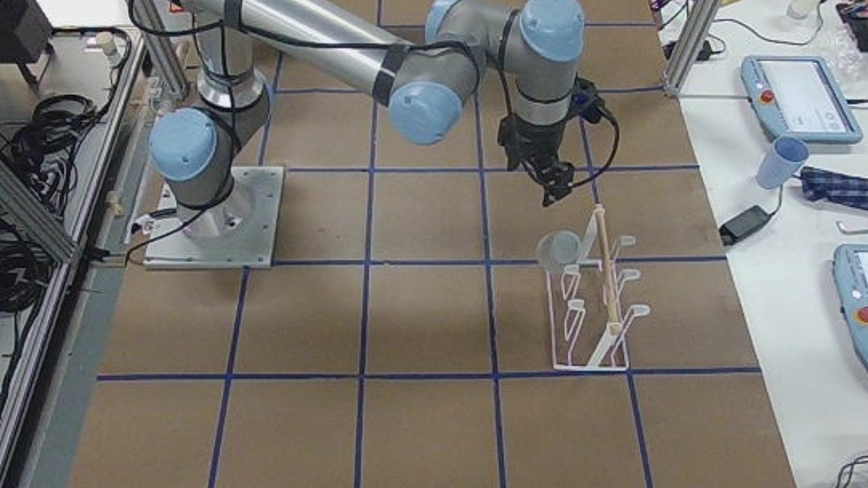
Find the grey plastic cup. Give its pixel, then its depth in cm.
(559, 249), 101.3 cm
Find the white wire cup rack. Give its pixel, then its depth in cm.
(589, 317), 111.0 cm
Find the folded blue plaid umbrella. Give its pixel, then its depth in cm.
(843, 188), 130.9 cm
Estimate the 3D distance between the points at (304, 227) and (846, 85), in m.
1.414
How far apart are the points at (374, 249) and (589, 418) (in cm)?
51.9
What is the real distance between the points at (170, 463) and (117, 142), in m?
1.738
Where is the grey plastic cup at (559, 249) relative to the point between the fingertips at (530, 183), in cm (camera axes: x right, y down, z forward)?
5.7, 10.5, 4.1
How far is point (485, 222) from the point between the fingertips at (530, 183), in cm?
25.9
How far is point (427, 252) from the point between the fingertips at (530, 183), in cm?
29.1
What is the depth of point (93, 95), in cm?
231.7
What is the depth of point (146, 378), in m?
1.056
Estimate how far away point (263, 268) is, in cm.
117.5
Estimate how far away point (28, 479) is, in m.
1.768
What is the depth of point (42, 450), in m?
1.813
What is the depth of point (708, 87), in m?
1.514
